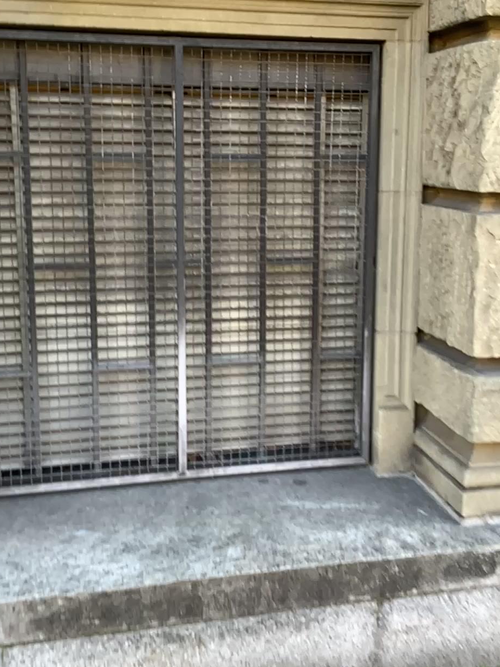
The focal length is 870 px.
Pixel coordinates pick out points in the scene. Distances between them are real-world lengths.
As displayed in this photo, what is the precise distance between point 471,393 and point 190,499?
1.00m

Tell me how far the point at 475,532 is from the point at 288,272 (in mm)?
1102

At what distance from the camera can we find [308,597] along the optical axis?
102 inches

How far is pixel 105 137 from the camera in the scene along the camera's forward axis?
2906mm

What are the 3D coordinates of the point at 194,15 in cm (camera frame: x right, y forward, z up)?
(-18, 272, 101)

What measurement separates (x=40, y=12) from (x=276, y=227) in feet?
3.50

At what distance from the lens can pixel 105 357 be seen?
3093 millimetres

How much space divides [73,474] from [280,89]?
1.55 m

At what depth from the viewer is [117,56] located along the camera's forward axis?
111 inches

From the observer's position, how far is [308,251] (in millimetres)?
3148

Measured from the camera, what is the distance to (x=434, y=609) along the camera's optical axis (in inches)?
106

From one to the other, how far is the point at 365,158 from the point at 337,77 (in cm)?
31

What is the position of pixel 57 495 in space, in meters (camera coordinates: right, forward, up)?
(-0.65, 3.01, -0.54)

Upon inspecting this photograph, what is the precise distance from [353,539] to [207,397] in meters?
0.81

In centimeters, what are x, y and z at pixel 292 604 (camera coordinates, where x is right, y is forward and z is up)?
(13, 259, -79)

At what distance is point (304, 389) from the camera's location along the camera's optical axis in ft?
10.6

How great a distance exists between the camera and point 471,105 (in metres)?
2.69

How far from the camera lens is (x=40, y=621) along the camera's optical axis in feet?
8.05
